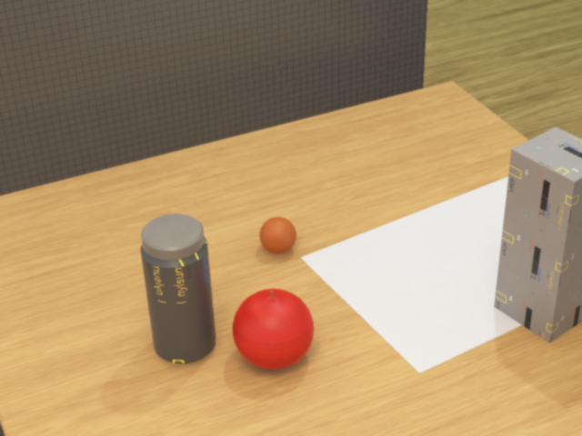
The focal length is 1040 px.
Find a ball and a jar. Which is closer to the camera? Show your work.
Ball: pixel (277, 235), depth ≈ 117.6 cm
Jar: pixel (178, 288), depth ≈ 99.3 cm
Compare the depths: 99.3 < 117.6
Closer: jar
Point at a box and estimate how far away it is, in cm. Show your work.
Position in the image: (543, 236)
Endpoints: (537, 136), (537, 334)
Apparent span = 334 − 136 = 198 px
Physical span ≈ 20.9 cm
Distance from the camera = focal length × physical span ÷ apparent span = 1040 × 20.9 ÷ 198 = 109.8 cm
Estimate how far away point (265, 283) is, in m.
1.159
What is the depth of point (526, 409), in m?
0.992
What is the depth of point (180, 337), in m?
1.028
